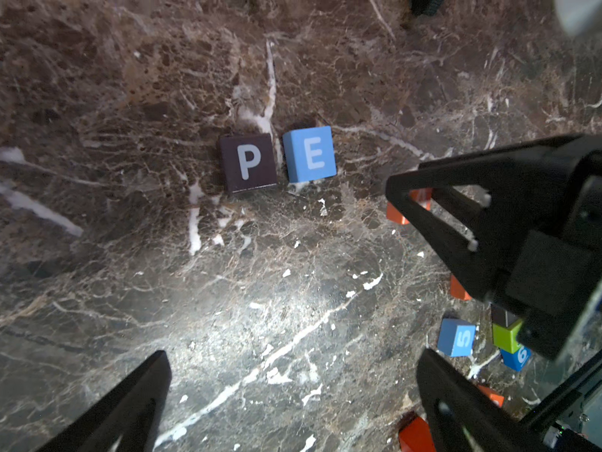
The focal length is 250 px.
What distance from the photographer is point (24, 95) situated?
4.22 inches

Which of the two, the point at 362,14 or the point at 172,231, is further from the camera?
the point at 362,14

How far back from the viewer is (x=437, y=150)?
0.230 meters

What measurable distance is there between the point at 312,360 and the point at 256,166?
140 millimetres

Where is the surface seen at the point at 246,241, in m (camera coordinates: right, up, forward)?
(-0.035, -0.009, 0.161)

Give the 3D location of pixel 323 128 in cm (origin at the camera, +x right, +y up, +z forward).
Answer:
(1.4, 5.8, 16.1)

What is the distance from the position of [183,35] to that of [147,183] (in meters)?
0.076

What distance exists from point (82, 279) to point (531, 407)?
0.542 metres

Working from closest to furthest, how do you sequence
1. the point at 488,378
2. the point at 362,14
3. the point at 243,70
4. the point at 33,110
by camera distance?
the point at 33,110, the point at 243,70, the point at 362,14, the point at 488,378

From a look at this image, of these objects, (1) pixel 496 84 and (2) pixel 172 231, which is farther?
(1) pixel 496 84

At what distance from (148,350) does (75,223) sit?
0.245ft

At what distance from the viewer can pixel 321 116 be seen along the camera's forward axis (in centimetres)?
17.5

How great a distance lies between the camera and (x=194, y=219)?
14.5 centimetres

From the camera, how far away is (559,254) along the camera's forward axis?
84 millimetres

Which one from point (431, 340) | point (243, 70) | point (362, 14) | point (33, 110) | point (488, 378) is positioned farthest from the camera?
point (488, 378)

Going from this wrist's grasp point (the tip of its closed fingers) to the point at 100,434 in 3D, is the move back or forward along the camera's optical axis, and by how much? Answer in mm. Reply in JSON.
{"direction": "back", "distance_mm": 34}

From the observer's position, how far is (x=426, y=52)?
211mm

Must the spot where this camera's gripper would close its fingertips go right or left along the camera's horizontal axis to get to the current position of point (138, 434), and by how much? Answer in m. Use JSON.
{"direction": "left", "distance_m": 0.049}

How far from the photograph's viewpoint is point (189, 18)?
0.432 ft

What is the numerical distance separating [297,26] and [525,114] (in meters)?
0.285

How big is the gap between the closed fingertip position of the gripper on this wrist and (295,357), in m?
0.098

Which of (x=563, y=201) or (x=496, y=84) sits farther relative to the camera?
(x=496, y=84)

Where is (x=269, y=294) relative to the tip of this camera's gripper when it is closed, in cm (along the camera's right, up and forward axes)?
(-1.9, 0.5, 7.6)

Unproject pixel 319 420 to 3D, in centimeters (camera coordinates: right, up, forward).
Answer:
(1.4, -14.2, 20.2)

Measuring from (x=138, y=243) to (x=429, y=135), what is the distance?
0.234 m

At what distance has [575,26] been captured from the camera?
315 millimetres

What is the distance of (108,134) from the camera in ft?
0.402
